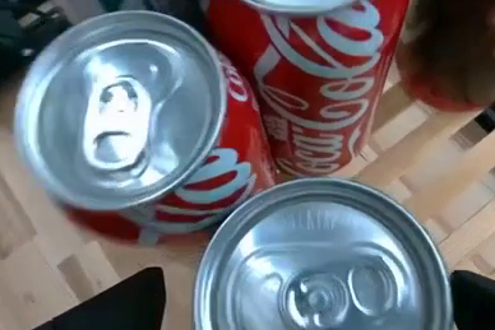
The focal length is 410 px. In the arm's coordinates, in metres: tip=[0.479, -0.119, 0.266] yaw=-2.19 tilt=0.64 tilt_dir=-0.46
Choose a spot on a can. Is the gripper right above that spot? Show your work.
Can: at (323, 302)
Where the gripper would land: (318, 283)
Offset right in the image ≈ 0.002 m
Offset up in the image ≈ -0.006 m
Image right, in the arm's axes = (cos(yaw), sin(yaw)) = (cos(-2.19), sin(-2.19)) = (-0.580, -0.814)
Image up, in the arm's axes = (-sin(yaw), cos(yaw)) = (0.814, -0.580)
Move = offset right × image right + offset up × image up = 0.002 × (-0.580, -0.814) + (-0.006) × (0.814, -0.580) = (-0.006, 0.002) m
Goal = tip + move = (0.479, -0.119) + (-0.006, 0.002) = (0.473, -0.117) m
Distance to move = √((-0.006)² + 0.002²) = 0.006 m
Lined up (within 0.02 m)? 0.006 < 0.02, so yes
